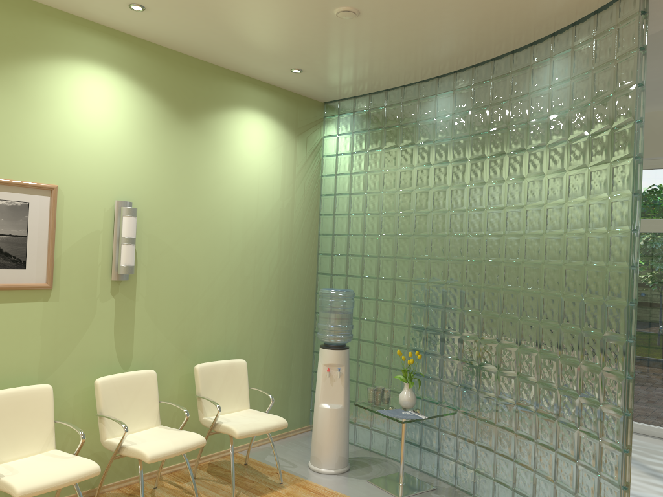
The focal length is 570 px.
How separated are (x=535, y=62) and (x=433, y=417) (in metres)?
2.68

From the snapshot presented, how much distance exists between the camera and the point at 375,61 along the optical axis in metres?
4.58

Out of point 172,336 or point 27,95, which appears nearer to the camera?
point 27,95

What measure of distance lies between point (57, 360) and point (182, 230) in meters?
1.33

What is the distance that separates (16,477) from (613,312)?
342 cm

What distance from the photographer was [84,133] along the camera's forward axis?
3.99 metres

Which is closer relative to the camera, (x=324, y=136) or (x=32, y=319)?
(x=32, y=319)

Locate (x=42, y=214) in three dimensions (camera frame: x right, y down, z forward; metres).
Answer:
(-1.90, -0.22, 3.78)

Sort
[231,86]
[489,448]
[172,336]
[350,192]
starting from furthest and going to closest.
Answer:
[350,192]
[231,86]
[172,336]
[489,448]

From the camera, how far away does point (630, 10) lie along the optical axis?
3208 mm

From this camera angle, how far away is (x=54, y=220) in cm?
382

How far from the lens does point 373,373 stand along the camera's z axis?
531cm

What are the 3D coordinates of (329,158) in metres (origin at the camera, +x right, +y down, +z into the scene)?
(-0.02, -0.91, 5.81)

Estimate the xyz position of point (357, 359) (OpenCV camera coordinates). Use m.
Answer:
(0.24, 1.06, 5.46)

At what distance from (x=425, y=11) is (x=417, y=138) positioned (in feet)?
5.04

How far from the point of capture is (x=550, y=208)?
12.5 feet

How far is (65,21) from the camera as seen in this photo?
3862 millimetres

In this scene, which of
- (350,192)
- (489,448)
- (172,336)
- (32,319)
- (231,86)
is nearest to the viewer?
(32,319)

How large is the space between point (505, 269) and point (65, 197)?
3.14m

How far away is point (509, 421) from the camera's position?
4099mm

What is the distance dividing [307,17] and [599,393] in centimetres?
294

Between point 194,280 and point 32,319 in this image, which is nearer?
point 32,319

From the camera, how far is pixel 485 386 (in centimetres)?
432
